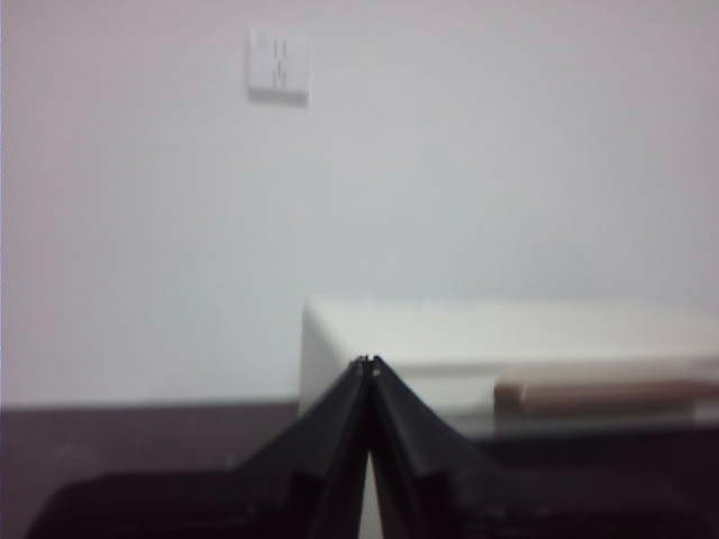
**Question:** In which direction and by how much should the end effector translate sideways to align with the oven at (506, 349)?
[A] left by 8.1 cm
[B] right by 8.1 cm
**Answer:** [B] right by 8.1 cm

**Question:** how far in front of the tool tip is the oven at (506, 349), along the approach
[A] 16.2 cm
[B] 8.5 cm
[C] 59.4 cm
[D] 31.0 cm
**Answer:** [A] 16.2 cm

